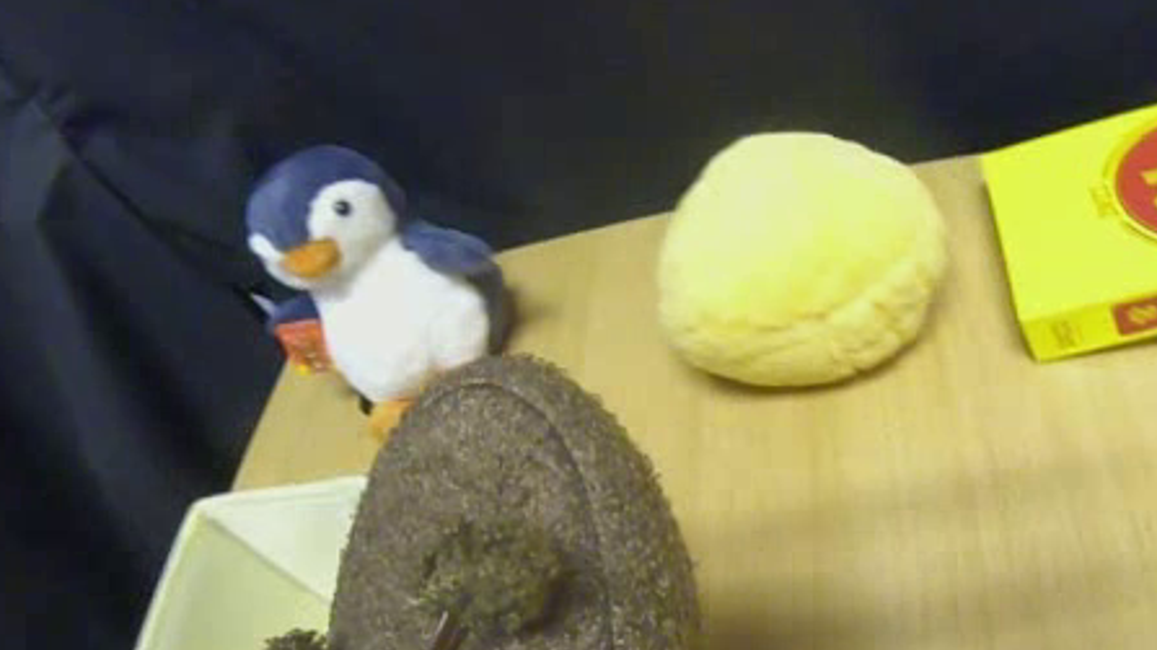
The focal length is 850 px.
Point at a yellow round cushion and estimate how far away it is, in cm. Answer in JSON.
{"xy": [803, 247], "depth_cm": 41.9}
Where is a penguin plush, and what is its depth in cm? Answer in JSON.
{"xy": [402, 286], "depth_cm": 52.6}
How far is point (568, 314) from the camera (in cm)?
61.9
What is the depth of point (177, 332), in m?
0.87
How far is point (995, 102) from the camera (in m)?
0.58
